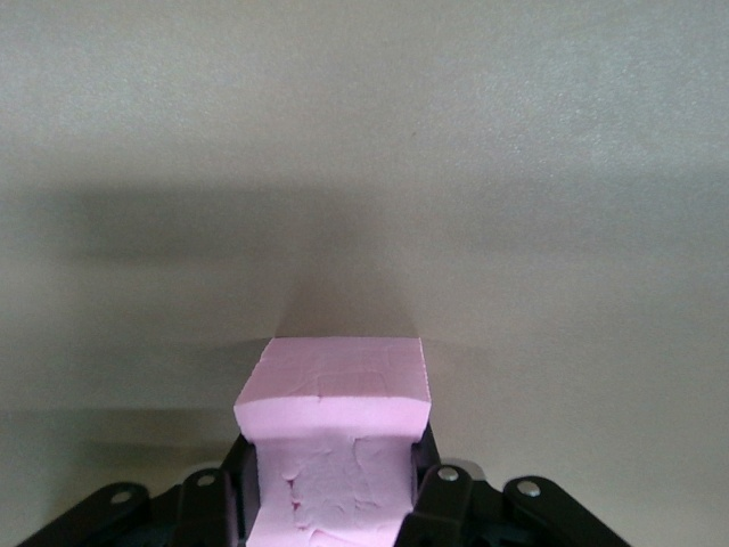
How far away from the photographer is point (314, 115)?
6.47 inches

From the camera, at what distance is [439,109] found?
16.2cm

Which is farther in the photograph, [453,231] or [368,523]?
[453,231]

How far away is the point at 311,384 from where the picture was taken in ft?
0.46

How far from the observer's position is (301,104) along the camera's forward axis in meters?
0.16

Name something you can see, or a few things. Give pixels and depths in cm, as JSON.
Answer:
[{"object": "pink block", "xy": [333, 445], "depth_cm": 13.5}]

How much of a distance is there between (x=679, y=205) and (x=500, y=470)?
133 mm

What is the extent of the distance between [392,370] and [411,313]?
0.04m

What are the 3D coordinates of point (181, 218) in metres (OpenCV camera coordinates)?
(-0.074, -0.023, 0.176)

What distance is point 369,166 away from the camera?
168 mm

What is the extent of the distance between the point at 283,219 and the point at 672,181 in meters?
0.15

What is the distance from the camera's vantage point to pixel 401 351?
0.556 ft

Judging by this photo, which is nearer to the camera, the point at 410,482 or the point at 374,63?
the point at 410,482

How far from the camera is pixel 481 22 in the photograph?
0.15 meters

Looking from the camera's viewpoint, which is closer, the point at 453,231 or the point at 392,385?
the point at 392,385

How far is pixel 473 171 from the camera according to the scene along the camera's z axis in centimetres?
16.7

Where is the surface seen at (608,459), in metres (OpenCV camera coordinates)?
(0.108, 0.083, 0.195)

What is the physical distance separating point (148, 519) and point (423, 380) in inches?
3.35
